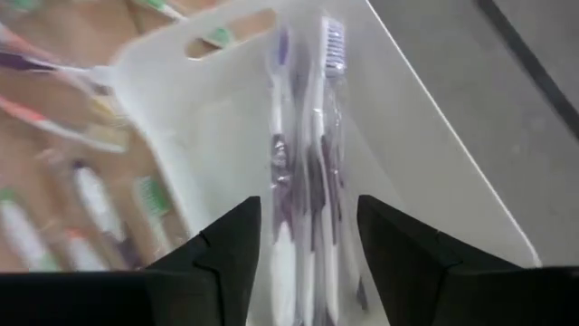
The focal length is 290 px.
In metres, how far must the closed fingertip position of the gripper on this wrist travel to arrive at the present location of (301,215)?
0.060

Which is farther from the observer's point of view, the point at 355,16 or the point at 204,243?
the point at 355,16

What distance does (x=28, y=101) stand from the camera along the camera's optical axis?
211 mm

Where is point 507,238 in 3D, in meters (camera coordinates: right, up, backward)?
(0.100, -0.036, -0.133)

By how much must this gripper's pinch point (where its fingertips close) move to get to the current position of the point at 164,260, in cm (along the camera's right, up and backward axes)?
(-3.7, -0.3, 4.7)

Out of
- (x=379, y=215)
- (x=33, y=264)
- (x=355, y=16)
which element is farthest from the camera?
(x=33, y=264)

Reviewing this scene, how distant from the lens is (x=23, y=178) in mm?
202

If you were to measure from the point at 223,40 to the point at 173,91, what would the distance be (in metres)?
0.043

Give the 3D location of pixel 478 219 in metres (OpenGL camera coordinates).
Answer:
(0.095, -0.029, -0.145)

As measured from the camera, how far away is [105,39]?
0.229 metres

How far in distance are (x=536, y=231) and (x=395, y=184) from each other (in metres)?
1.179

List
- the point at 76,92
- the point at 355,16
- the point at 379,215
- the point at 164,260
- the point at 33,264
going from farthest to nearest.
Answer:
1. the point at 76,92
2. the point at 33,264
3. the point at 355,16
4. the point at 379,215
5. the point at 164,260

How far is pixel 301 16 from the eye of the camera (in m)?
0.173

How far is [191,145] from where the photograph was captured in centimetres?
21.1

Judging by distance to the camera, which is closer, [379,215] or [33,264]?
[379,215]

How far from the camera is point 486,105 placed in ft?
3.754

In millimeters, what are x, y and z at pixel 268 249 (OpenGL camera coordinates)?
(-13, -59, -195)

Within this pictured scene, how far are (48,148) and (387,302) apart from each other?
238 millimetres

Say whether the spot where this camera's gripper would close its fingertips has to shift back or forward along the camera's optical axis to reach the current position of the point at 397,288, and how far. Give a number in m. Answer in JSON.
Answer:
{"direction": "back", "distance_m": 0.031}

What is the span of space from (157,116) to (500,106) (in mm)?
1344

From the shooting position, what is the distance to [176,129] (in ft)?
0.671

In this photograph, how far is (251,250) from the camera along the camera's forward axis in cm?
8.9

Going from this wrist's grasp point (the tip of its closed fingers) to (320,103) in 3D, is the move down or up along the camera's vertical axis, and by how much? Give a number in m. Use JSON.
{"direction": "up", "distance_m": 0.050}

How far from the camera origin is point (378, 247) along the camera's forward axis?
3.52 inches

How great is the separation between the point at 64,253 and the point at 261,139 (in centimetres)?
14.9

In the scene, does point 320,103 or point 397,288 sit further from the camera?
point 320,103

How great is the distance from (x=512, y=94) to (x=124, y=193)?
4.662 feet
